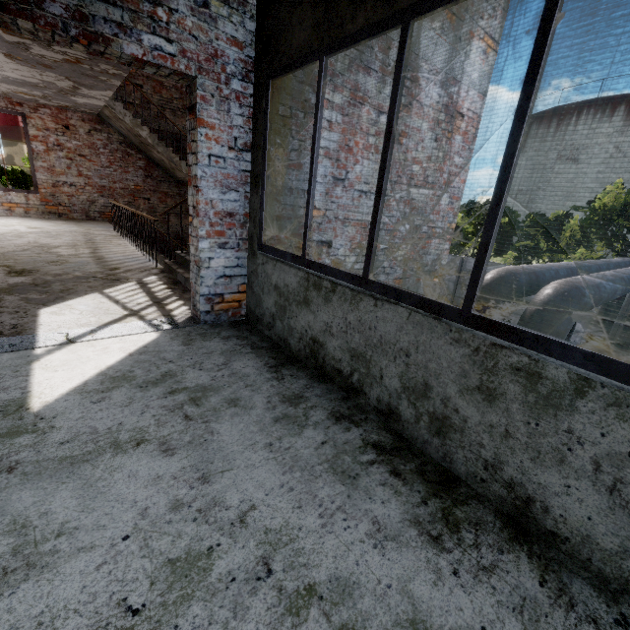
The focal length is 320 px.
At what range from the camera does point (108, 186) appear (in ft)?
35.1

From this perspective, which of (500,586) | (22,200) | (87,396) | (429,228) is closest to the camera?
(500,586)

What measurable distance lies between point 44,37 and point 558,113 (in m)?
92.6

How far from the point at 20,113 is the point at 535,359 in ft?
44.3

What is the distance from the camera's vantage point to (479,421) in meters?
1.61

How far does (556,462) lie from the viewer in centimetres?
136

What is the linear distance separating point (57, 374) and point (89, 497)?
1.24 meters

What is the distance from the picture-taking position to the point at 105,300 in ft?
12.1

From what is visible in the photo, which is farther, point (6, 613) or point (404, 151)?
point (404, 151)

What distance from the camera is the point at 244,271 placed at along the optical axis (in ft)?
11.3

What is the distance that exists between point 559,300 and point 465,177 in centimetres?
256

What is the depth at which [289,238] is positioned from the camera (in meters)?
3.66

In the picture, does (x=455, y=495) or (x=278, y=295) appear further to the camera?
(x=278, y=295)

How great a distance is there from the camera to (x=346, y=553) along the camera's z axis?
4.23ft

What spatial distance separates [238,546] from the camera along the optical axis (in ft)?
4.17

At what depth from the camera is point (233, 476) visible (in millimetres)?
1582

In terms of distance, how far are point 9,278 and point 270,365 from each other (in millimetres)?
3962

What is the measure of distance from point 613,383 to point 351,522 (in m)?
1.21

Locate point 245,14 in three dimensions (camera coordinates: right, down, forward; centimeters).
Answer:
(-59, -255, 267)

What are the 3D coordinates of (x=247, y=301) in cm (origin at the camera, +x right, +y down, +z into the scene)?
(-76, -15, 354)

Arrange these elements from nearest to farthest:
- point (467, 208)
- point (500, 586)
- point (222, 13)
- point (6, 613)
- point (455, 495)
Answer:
point (6, 613), point (500, 586), point (455, 495), point (222, 13), point (467, 208)

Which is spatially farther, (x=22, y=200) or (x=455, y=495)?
(x=22, y=200)

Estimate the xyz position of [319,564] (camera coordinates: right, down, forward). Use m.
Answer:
(0.02, 0.98, 1.24)
